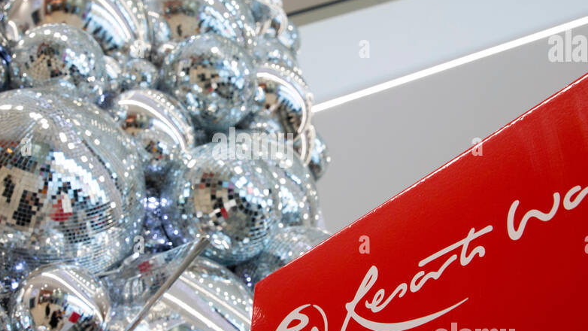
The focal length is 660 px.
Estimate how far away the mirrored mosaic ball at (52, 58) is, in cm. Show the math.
Edges: (9, 65), (105, 65)
Real size: about 12.1 cm
Size in the image = 105 - 9 = 96 px
Depth = focal length * real size / size in the image = 660 * 12.1 / 96 = 83.2 cm
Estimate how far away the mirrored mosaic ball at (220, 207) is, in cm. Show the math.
Edges: (170, 172), (265, 246)
Real size: about 14.0 cm
Size in the image = sqrt((265 - 170)^2 + (246 - 172)^2) = 120 px
Depth = focal length * real size / size in the image = 660 * 14.0 / 120 = 77.0 cm
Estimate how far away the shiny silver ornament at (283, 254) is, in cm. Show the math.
Edges: (240, 277), (316, 227)
Real size: about 11.3 cm
Size in the image = sqrt((316 - 240)^2 + (277 - 227)^2) = 91 px
Depth = focal length * real size / size in the image = 660 * 11.3 / 91 = 82.0 cm
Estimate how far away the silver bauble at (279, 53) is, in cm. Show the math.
Edges: (252, 49), (296, 57)
Real size: about 9.1 cm
Size in the image = sqrt((296 - 252)^2 + (57 - 49)^2) = 45 px
Depth = focal length * real size / size in the image = 660 * 9.1 / 45 = 133.5 cm
